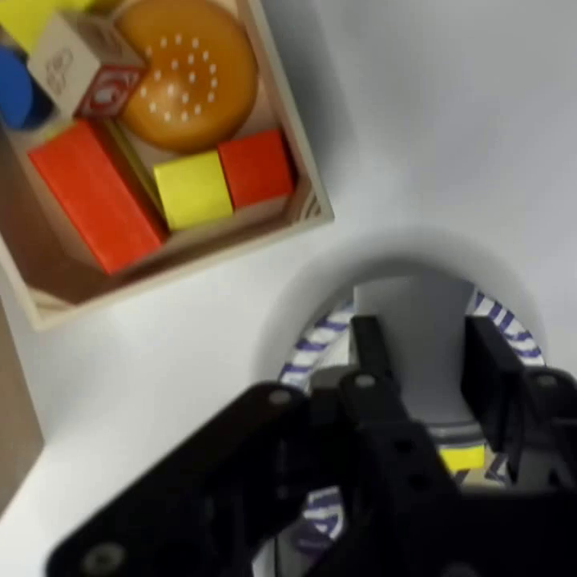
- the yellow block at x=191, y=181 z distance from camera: 26.4 cm.
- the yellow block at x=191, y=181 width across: 3.0 cm.
